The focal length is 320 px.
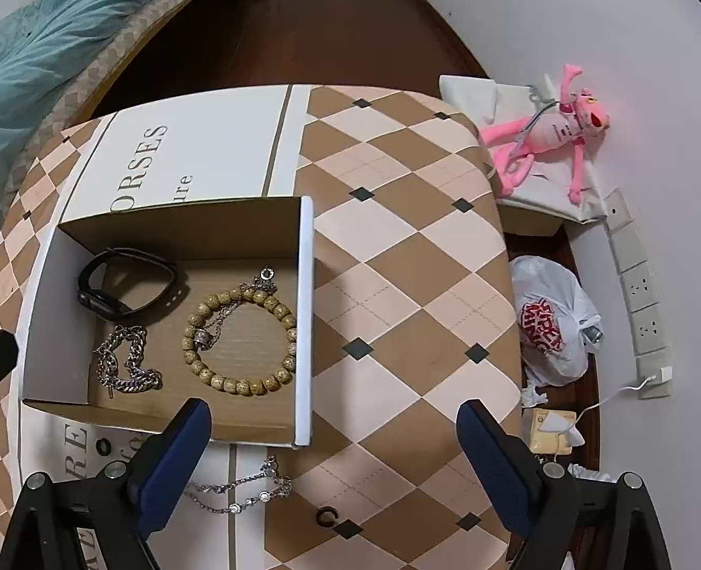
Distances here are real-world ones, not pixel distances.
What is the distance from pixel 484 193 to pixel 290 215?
0.179 meters

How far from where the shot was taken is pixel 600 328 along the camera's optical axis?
0.516 m

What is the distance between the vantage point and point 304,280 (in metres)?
0.141

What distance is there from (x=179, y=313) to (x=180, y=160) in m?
0.152

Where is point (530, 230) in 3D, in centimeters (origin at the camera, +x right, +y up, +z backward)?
(43.4, 14.0, -68.3)

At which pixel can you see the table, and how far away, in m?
(398,283), 0.223 m

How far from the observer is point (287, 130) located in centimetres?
27.0

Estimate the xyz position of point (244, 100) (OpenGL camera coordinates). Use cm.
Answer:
(-10.7, 19.8, -28.6)

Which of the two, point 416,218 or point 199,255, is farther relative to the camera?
point 416,218

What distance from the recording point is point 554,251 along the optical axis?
2.409ft

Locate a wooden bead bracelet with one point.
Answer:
(239, 335)

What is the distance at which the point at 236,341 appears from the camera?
7.77 inches

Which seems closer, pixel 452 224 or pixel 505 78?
pixel 452 224

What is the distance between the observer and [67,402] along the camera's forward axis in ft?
0.482

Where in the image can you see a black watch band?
[128, 288]

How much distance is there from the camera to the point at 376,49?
110.5 centimetres

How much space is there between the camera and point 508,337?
8.45 inches

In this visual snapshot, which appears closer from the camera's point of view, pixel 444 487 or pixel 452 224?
pixel 444 487

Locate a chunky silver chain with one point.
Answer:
(128, 361)

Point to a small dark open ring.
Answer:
(326, 517)

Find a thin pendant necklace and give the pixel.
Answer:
(252, 293)

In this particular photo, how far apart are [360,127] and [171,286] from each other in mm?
215

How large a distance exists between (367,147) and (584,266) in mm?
686
